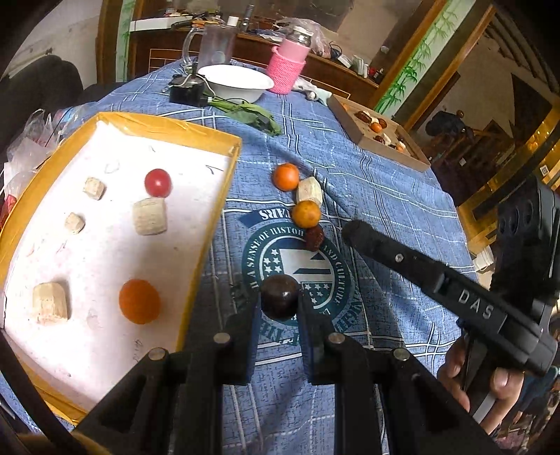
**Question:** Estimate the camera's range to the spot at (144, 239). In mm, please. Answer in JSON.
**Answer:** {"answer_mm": 177}

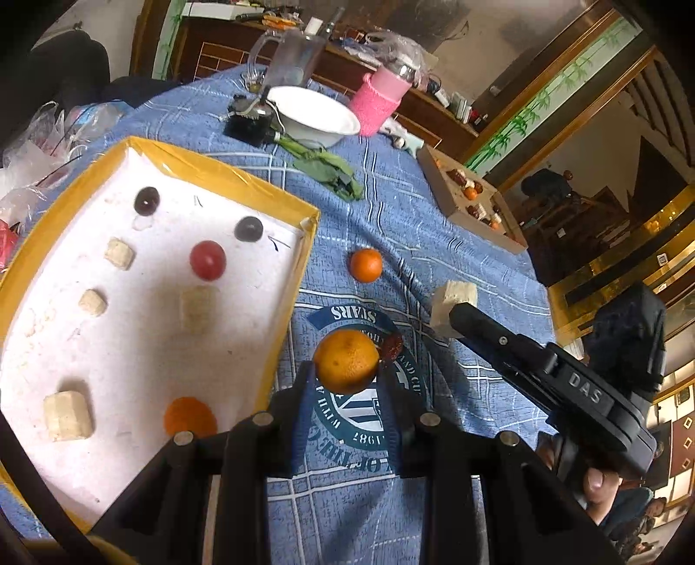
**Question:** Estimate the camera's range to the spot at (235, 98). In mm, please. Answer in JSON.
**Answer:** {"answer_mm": 243}

